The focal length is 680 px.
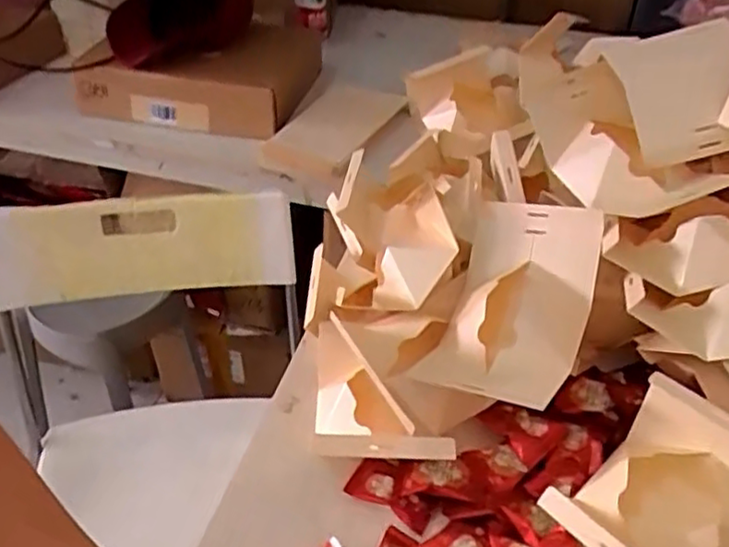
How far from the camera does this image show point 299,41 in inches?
48.06

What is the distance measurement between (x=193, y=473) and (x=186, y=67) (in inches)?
24.39

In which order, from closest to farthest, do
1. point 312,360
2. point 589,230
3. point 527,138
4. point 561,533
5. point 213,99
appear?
point 561,533 → point 589,230 → point 312,360 → point 527,138 → point 213,99

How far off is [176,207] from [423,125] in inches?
15.22

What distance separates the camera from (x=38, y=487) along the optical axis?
355mm

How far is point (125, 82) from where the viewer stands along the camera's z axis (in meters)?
1.089

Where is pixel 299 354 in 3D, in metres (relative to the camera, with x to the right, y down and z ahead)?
(-0.073, 0.091, 0.765)

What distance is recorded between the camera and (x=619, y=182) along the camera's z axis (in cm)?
66.6

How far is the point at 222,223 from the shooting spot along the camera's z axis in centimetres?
92.0

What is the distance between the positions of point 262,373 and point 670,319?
0.956 m

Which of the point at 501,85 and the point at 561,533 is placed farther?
the point at 501,85

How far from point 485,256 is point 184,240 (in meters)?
0.437

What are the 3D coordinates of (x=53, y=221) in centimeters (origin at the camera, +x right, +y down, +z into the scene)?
(-41.3, -6.8, 90.1)

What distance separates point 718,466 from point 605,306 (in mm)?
179

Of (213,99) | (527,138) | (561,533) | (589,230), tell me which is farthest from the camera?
(213,99)

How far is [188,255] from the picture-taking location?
926 mm

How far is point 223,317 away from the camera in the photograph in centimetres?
137.3

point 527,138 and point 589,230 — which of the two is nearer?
point 589,230

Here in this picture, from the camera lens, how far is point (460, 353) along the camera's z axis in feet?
2.064

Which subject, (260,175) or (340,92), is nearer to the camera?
(260,175)

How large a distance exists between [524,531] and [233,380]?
0.949m

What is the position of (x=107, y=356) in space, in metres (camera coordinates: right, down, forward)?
(-0.427, 0.138, 1.132)

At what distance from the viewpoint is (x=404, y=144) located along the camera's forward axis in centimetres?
103.7
